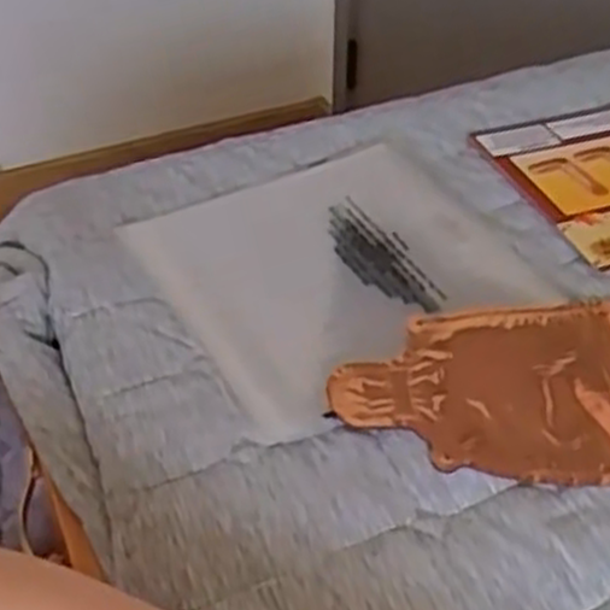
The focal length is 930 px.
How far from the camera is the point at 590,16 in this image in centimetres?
176.6

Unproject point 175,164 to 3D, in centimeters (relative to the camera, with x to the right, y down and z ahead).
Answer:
(-9.0, -9.8, 64.5)

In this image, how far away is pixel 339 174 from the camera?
2.098 feet

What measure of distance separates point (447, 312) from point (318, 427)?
10.8 centimetres

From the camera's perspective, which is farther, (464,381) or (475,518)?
(464,381)

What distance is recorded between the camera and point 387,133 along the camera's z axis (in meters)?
0.67

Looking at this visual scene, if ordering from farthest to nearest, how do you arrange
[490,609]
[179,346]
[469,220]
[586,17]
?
[586,17] → [469,220] → [179,346] → [490,609]

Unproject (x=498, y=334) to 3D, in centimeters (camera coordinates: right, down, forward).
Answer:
(10.5, 1.5, 51.2)

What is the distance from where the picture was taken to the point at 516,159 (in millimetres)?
658

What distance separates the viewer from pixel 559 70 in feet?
2.43

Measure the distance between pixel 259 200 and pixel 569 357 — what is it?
9.03 inches

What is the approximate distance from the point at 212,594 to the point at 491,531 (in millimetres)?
128

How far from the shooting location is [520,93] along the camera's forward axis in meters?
0.72

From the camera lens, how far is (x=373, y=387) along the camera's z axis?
49.0cm

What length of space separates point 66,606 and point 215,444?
136 mm

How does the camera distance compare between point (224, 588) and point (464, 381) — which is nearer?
point (224, 588)

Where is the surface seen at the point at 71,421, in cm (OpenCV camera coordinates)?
(-12.2, 6.0, 50.0)

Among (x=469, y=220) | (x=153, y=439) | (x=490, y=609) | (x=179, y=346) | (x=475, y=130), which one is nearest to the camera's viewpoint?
(x=490, y=609)

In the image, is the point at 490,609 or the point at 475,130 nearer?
the point at 490,609

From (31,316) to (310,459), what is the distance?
19.3 cm

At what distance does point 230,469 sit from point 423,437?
0.316 feet

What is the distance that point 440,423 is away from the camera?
479 millimetres

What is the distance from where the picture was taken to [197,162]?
645 mm
